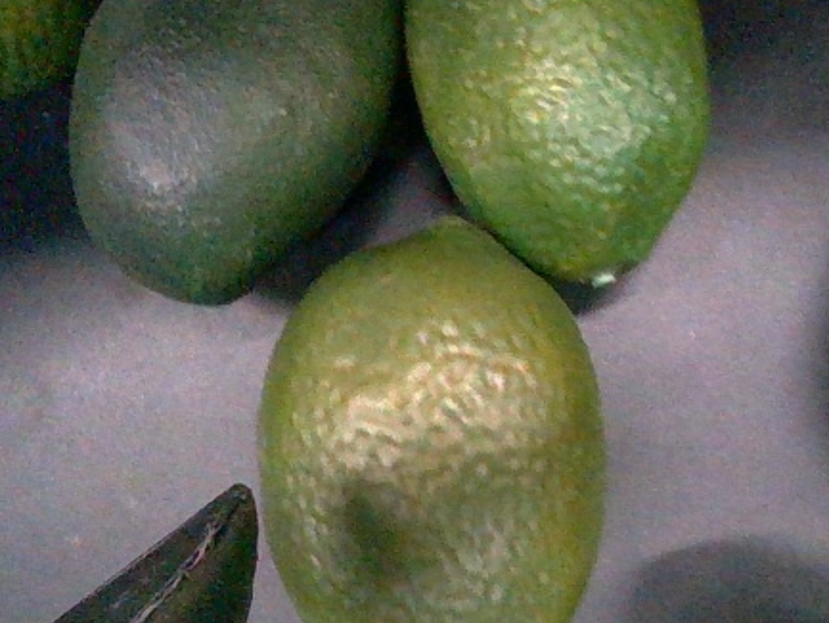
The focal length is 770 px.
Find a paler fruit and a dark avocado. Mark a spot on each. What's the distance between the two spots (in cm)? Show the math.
Paler fruit: pixel (429, 455), depth ≈ 12.5 cm
Dark avocado: pixel (228, 91), depth ≈ 13.2 cm
Offset across the image ≈ 7.2 cm
Depth offset = 13.2 - 12.5 = 0.7 cm
Straight-line distance = √(offset across the image² + depth offset²) = √(7.2² + 0.7²) = 7.2 cm
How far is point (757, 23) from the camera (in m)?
0.18
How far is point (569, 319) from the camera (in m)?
0.15
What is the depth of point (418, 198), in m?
0.18
